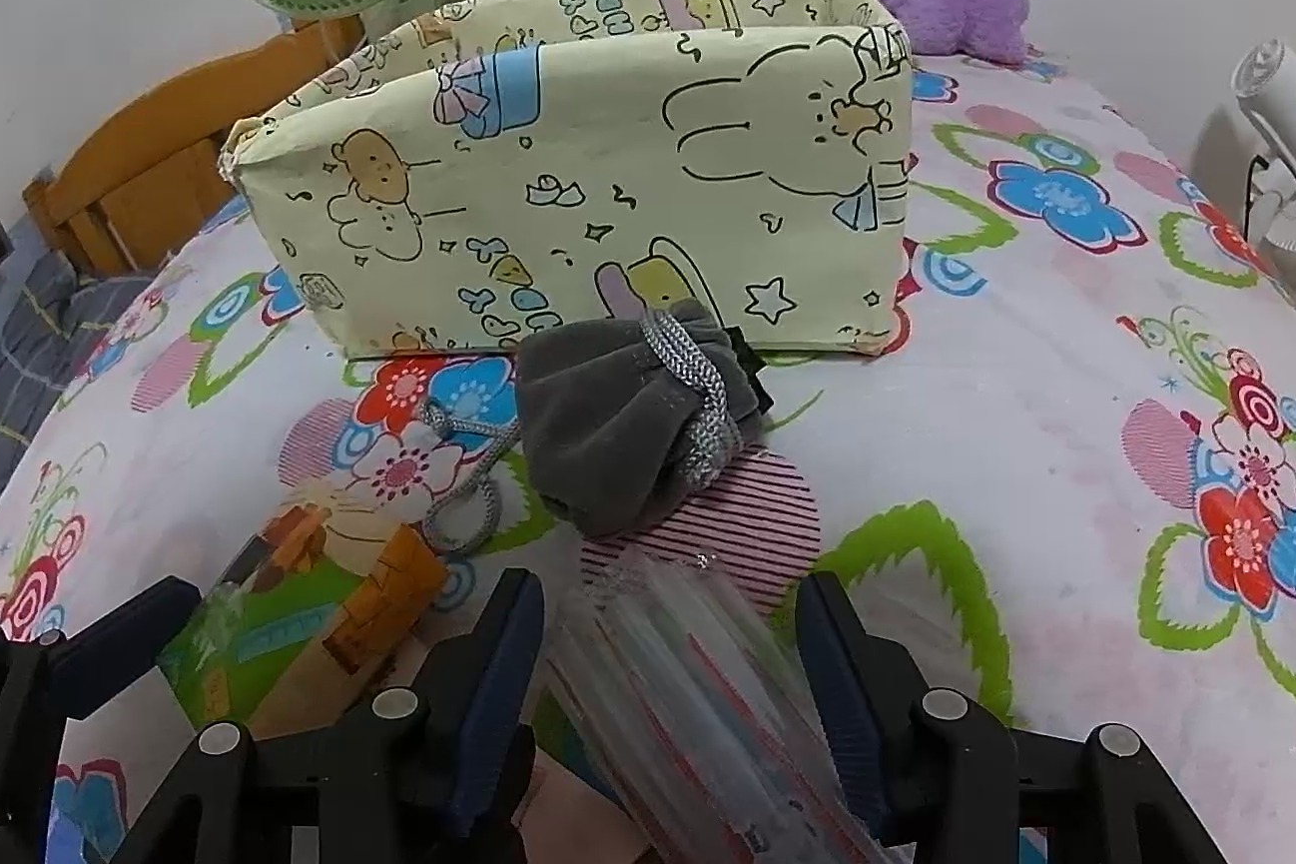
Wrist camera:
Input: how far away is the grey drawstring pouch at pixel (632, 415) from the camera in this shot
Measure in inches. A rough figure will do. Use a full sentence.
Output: From where the picture was taken, the grey drawstring pouch at pixel (632, 415) is about 5 inches away.
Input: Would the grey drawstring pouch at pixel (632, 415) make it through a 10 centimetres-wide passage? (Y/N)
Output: Y
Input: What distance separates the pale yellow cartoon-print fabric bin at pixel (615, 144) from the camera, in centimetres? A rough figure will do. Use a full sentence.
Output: The distance from the camera to the pale yellow cartoon-print fabric bin at pixel (615, 144) is 13 centimetres.
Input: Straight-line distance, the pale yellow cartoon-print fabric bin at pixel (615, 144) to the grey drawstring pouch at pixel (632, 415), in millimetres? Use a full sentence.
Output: The distance of the pale yellow cartoon-print fabric bin at pixel (615, 144) from the grey drawstring pouch at pixel (632, 415) is about 63 millimetres.
